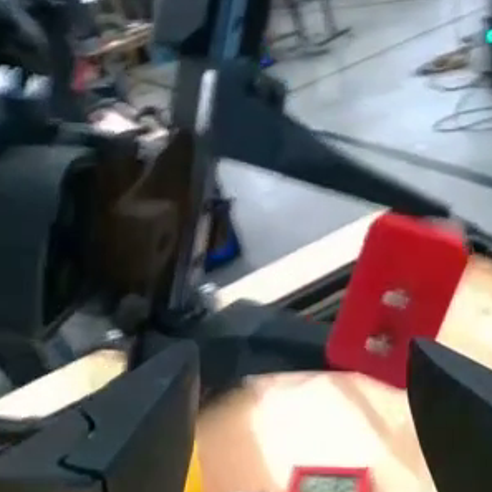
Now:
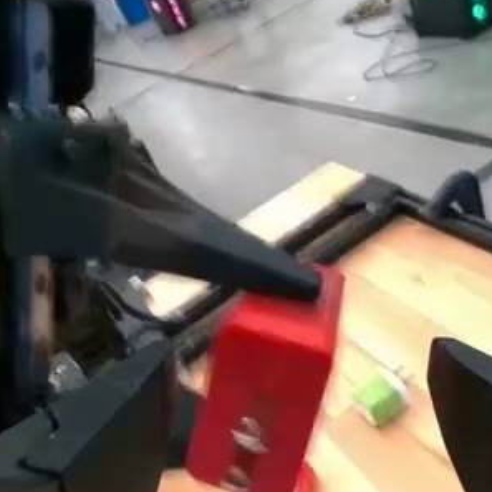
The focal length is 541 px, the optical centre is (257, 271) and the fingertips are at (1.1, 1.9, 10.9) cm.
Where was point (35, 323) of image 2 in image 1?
[196, 240]
